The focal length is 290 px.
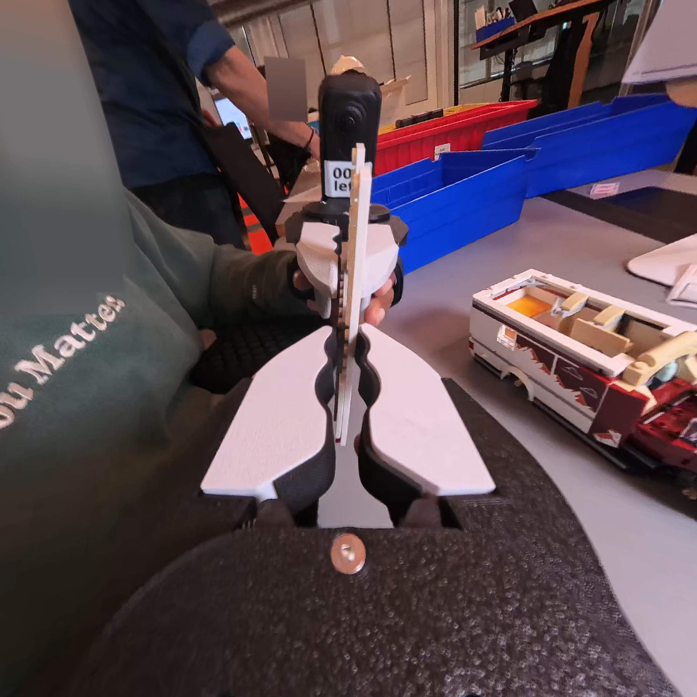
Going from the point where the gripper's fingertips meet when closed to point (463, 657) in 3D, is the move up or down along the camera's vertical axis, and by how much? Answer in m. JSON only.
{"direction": "down", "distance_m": 0.050}

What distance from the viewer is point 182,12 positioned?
0.747 m

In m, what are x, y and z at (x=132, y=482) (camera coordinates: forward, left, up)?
(0.196, 0.145, -0.090)

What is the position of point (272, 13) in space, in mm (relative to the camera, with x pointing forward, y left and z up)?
(4866, 1272, 5579)

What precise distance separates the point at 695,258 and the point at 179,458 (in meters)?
0.496

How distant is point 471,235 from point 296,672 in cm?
52.1

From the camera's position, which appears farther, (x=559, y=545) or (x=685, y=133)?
(x=685, y=133)

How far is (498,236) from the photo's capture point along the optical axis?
0.471 m

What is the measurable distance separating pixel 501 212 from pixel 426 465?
0.520 metres

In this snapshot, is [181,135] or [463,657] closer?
[463,657]

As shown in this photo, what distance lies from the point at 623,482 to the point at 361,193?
0.223 meters

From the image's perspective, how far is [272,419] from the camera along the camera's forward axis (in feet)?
0.262

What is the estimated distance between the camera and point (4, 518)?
0.136 metres

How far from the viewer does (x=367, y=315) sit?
0.206m

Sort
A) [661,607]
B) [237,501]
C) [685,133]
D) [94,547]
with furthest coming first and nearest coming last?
[685,133]
[94,547]
[661,607]
[237,501]

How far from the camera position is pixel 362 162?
115 mm

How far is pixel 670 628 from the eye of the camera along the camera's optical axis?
0.426ft

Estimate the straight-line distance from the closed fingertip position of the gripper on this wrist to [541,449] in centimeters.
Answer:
16.6

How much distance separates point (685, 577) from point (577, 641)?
178mm

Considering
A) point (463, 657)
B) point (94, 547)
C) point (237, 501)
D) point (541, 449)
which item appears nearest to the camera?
point (463, 657)

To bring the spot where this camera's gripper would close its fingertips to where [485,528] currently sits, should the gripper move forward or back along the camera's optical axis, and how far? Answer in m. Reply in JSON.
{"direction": "back", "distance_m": 0.088}

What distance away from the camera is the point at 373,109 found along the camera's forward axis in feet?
0.678

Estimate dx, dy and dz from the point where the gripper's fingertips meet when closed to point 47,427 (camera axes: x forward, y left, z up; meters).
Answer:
(0.020, 0.168, -0.052)

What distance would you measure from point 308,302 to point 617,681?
9.63 inches

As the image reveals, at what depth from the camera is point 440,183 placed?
0.613 metres

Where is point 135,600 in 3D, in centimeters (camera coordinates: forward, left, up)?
(4.4, 3.2, -3.8)

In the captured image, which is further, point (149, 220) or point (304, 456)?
point (149, 220)
